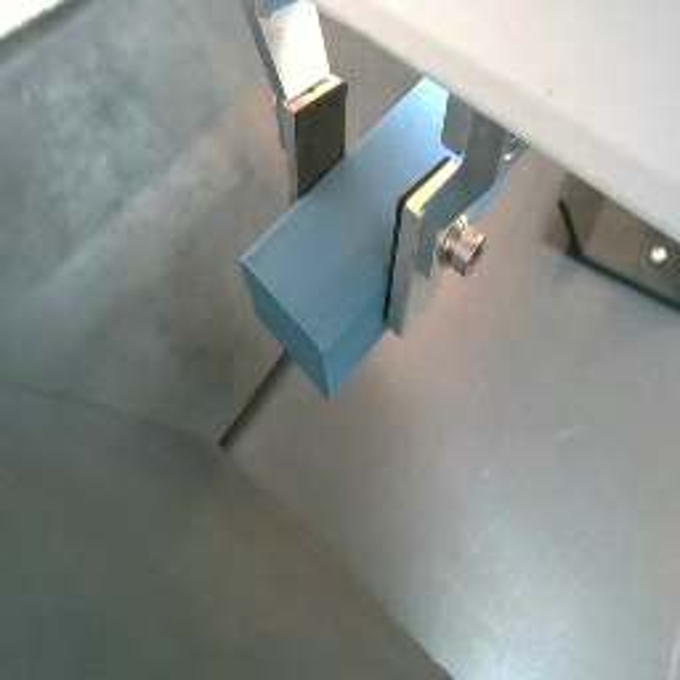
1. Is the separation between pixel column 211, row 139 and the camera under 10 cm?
no
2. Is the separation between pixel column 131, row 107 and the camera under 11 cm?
no
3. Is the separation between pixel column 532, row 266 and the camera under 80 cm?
yes
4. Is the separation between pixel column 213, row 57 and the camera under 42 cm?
yes
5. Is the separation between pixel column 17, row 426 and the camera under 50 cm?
yes
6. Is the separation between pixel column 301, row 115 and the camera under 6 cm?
no
